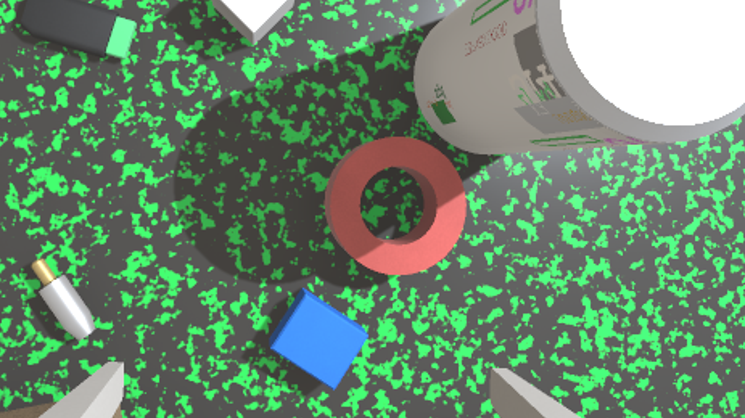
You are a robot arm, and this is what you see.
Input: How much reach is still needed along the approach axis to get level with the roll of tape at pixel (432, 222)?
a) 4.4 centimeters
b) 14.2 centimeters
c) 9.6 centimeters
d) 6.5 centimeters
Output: c) 9.6 centimeters
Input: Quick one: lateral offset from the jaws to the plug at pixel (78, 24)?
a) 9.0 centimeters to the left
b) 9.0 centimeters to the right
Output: a) 9.0 centimeters to the left
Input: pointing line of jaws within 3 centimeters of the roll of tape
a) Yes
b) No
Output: b) No
